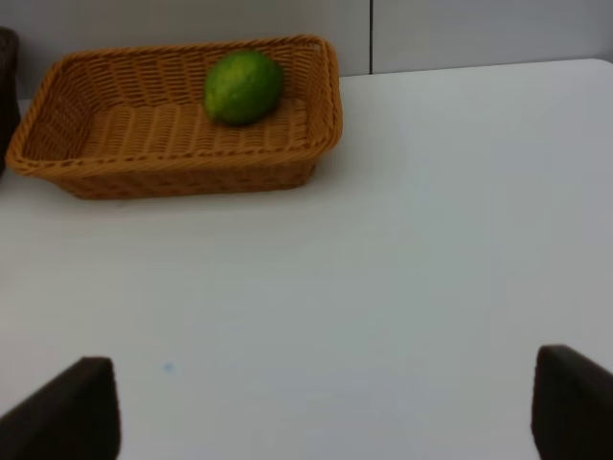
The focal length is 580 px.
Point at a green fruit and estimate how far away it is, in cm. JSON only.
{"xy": [243, 85], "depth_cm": 57.4}
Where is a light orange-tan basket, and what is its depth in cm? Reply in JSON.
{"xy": [116, 125], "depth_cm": 63.1}
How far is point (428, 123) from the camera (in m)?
0.598
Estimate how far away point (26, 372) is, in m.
0.435
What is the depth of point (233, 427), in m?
0.390
